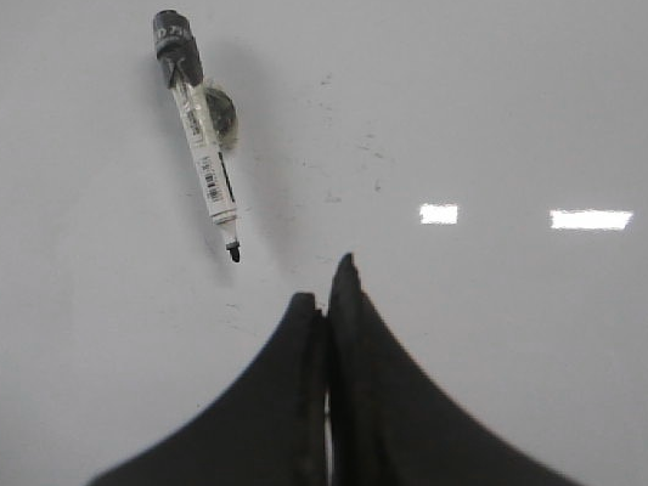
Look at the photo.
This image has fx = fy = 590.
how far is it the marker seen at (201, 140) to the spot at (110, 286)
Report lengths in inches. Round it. ~4 inches.
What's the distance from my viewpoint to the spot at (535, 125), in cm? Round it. ~32 centimeters.
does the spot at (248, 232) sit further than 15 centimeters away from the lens Yes.
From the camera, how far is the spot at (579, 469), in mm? ~315 millimeters.
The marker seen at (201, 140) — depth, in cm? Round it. ~31 centimeters.
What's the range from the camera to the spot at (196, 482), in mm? ~59 millimeters.
